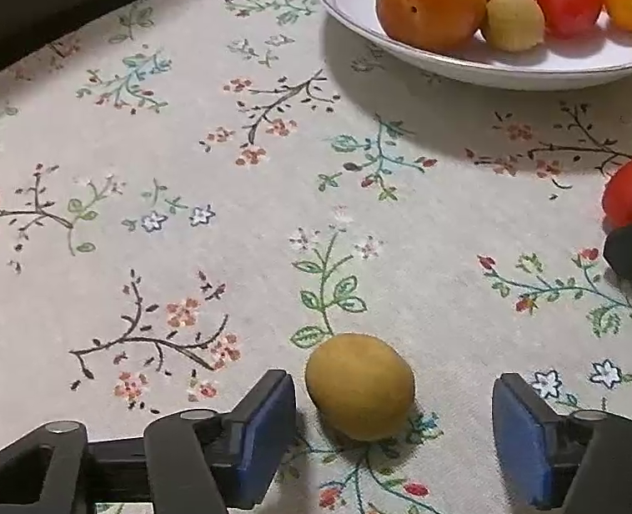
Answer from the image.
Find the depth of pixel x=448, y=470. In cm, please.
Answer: Pixel x=448, y=470 sits about 15.7 cm away.
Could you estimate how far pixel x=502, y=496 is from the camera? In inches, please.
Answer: It's about 5.9 in away.
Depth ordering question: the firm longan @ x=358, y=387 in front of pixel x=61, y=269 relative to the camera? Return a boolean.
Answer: True
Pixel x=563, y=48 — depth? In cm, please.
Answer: I'd estimate 23.9 cm.
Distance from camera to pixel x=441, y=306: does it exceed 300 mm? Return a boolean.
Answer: False
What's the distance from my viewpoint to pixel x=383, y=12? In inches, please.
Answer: Approximately 9.0 in.
